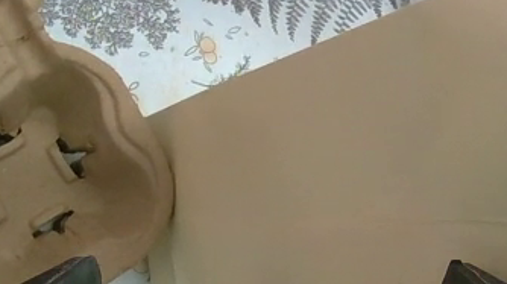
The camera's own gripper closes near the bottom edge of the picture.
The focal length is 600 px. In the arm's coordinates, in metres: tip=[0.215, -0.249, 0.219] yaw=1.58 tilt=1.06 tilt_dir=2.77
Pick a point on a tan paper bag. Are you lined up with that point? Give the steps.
Tan paper bag: at (447, 131)
Spot straight below the gripper: (105, 261)
Offset right in the picture ≈ 0.028 m
Offset up in the picture ≈ 0.036 m
Picture right, in the arm's axes = (cos(yaw), sin(yaw)) = (cos(1.58), sin(1.58)) = (-0.009, 1.000)
Picture up, in the arm's axes = (-sin(yaw), cos(yaw)) = (-1.000, -0.009)
Move = offset right × picture right + offset up × picture up = 0.028 × (-0.009, 1.000) + 0.036 × (-1.000, -0.009) = (-0.036, 0.028) m
Target = tip + move = (0.215, -0.249) + (-0.036, 0.028) = (0.179, -0.221) m
Length of the move = √((-0.036)² + 0.028²) = 0.046 m
Lined up (within 0.02 m)? 0.046 ≥ 0.02, so no
